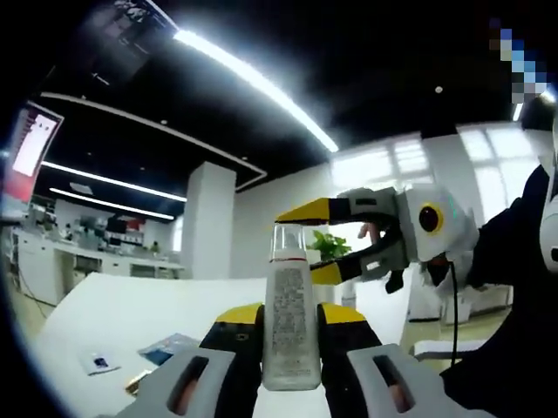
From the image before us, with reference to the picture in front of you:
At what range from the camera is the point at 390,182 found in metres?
2.337

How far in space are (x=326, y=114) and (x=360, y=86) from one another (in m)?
0.676

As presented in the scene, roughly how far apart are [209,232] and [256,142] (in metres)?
1.695

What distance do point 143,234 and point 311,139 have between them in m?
5.551

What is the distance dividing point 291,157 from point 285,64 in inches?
73.39

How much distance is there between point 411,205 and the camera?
0.492ft

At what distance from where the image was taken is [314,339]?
78 mm

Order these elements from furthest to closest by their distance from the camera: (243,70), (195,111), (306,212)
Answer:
(195,111), (243,70), (306,212)

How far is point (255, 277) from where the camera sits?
3.452 metres

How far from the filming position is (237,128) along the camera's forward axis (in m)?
2.524

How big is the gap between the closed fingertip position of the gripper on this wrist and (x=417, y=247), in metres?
0.132

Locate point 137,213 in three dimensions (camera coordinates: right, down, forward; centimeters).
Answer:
(-476.8, -20.5, 441.8)

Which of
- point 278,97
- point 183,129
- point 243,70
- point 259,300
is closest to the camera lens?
point 259,300

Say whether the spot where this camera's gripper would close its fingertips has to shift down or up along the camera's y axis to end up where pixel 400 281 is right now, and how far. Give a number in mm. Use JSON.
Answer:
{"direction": "down", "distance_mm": 20}

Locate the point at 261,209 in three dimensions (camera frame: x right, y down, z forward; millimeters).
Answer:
(-521, -219, 3729)

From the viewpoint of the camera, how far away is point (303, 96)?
198.3 cm

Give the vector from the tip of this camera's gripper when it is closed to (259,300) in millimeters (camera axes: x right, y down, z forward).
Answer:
(-110, 267, 557)

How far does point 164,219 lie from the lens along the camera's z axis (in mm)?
5158

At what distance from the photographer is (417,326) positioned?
148.4cm

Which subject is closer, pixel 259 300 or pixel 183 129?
pixel 259 300

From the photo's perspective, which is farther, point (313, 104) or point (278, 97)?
point (313, 104)

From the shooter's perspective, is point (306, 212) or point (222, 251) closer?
point (306, 212)

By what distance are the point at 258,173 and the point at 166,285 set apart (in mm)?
3241

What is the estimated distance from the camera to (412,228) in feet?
0.493

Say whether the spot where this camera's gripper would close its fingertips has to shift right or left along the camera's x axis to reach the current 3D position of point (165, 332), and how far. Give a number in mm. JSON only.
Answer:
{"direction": "left", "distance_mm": 246}

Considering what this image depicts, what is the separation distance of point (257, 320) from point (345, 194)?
0.137 m

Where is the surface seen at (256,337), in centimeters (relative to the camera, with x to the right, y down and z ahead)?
(-1.4, 5.5, 7.3)
